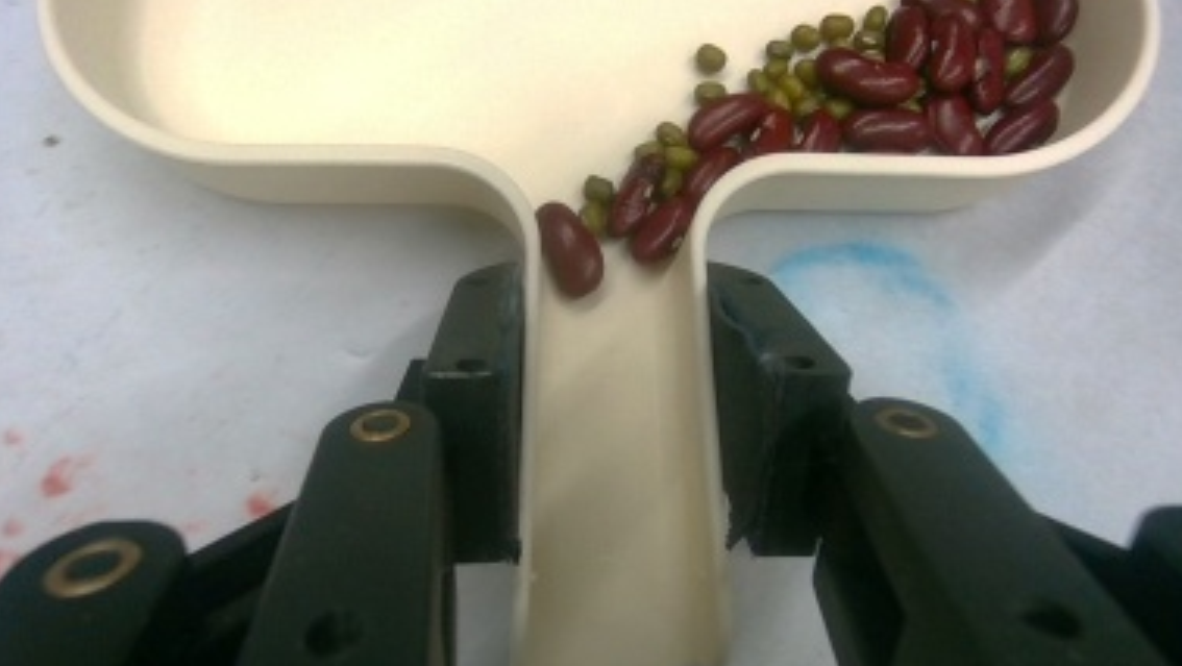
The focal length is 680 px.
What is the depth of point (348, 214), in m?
0.118
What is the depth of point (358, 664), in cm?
4.3
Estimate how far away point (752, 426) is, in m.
0.076
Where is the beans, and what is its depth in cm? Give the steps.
Pixel: (848, 85)
Edge pixels: (817, 66), (914, 92)
Apparent size = √((914 − 817)² + (92 − 66)²) = 100 px
Actual size ≈ 1.5 cm
Distance = focal length × actual size / apparent size = 680 × 1.5 / 100 = 10.2 cm
